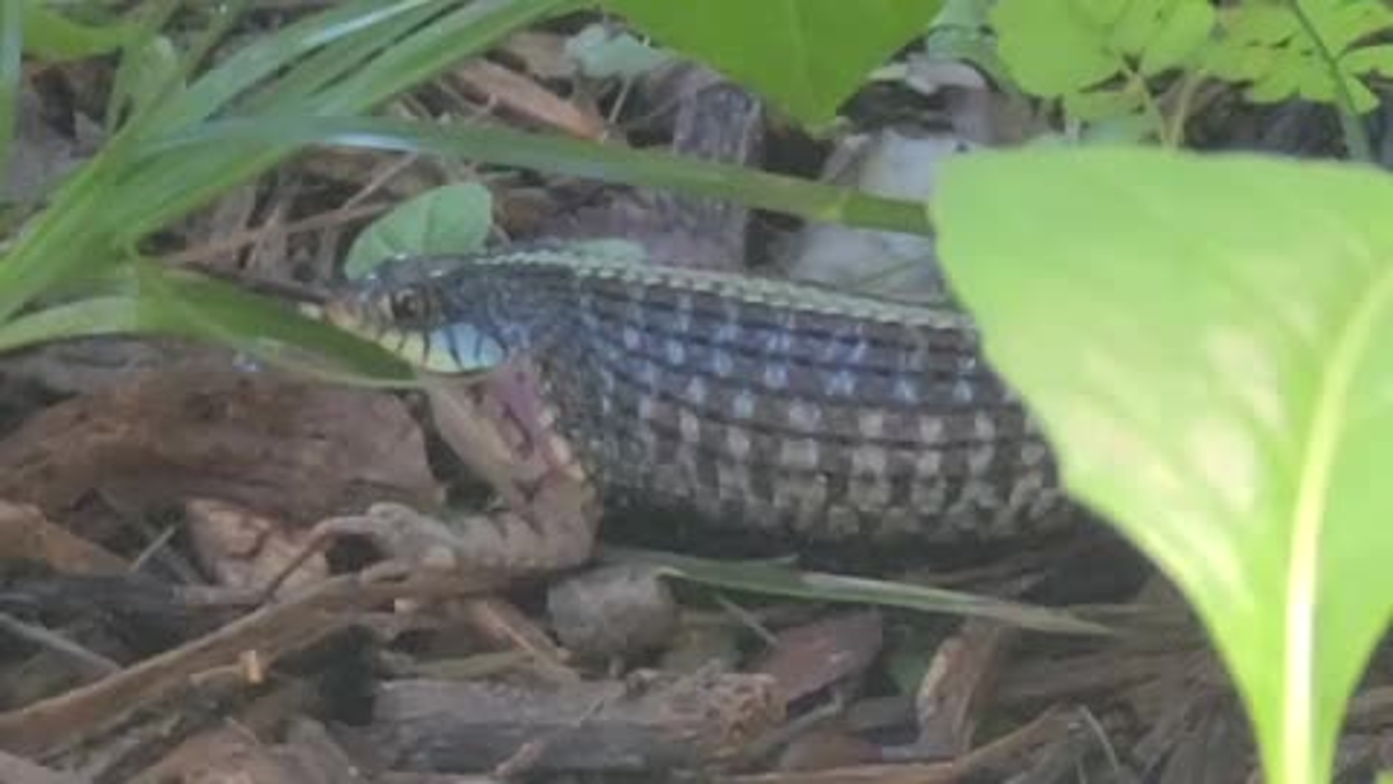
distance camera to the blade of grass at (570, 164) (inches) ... 25.1
